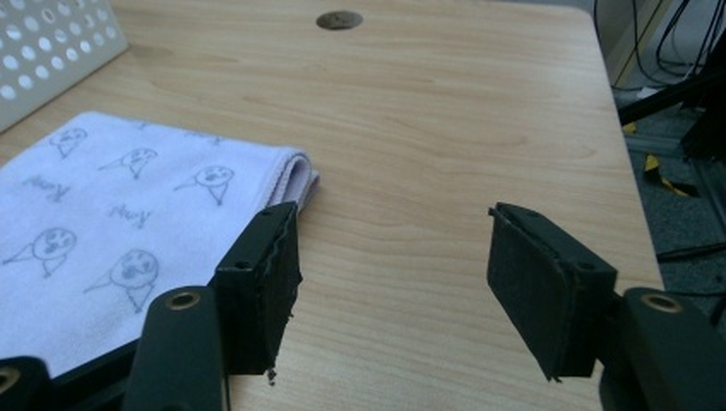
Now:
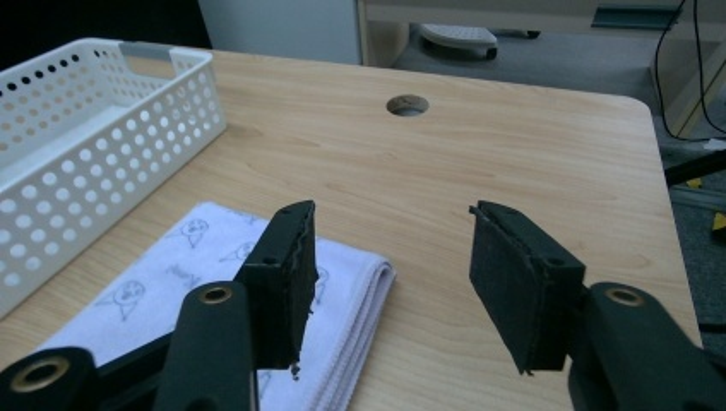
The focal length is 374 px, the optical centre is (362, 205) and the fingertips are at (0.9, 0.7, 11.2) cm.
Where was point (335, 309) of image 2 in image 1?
[240, 207]
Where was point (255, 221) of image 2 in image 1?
[148, 127]
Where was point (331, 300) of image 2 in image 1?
[235, 199]
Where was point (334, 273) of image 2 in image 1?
[240, 171]
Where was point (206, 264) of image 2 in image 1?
[80, 173]
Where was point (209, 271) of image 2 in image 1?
[83, 180]
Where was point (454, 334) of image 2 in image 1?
[386, 234]
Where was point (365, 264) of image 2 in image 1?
[276, 157]
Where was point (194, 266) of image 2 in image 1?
[63, 176]
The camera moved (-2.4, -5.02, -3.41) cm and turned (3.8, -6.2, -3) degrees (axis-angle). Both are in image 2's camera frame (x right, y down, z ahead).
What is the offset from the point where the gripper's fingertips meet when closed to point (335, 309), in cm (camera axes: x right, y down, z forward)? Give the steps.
Match in image 1: (240, 207)
Lens distortion: small
Without the rotation = (240, 207) rotated by (-3.8, 6.2, 3) degrees = (283, 226)
Shift in y = 226 - 309 = -83 px
Pixels from centre = 226 - 205 = 21 px
Depth = (focal length * move down - pixels from centre * move ahead) / shift = (374 * (-5.02) - 21 * (-3.41)) / (-83) = (-1877.48 - (-71.61)) / (-83) = -1805.87 / (-83) = 21.8 cm
Right of the camera = (x - centre x) * depth / focal length = (335 - 362) * 21.8 / 374 = -1.6 cm
Down from the camera = (y - centre y) * depth / focal length = (309 - 205) * 21.8 / 374 = 6.1 cm
From the fingertips = (right, down, depth) - fingertips = (-1.6, 6.1, 21.8) - (0.9, 0.7, 11.2) = (-2.5, 5.4, 10.6) cm
If I closed now, would that point be between the fingertips? no
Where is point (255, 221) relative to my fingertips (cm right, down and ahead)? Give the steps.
Match in image 1: (148, 127)
Lens distortion: small
Without the rotation = (148, 127) rotated by (-3.8, 6.2, 3) degrees = (204, 147)
Shift in y = 147 - 221 = -74 px
Pixels from centre = 147 - 205 = -58 px
Depth = (focal length * move down - pixels from centre * move ahead) / shift = (374 * (-5.02) - (-58) * (-3.41)) / (-74) = (-1877.48 - 197.78) / (-74) = -2075.26 / (-74) = 28.0 cm
Right of the camera = (x - centre x) * depth / focal length = (255 - 362) * 28.0 / 374 = -8.0 cm
Down from the camera = (y - centre y) * depth / focal length = (221 - 205) * 28.0 / 374 = 1.2 cm
From the fingertips = (right, down, depth) - fingertips = (-8.0, 1.2, 28.0) - (0.9, 0.7, 11.2) = (-8.9, 0.5, 16.8) cm
If I closed now, would that point be between the fingertips? no
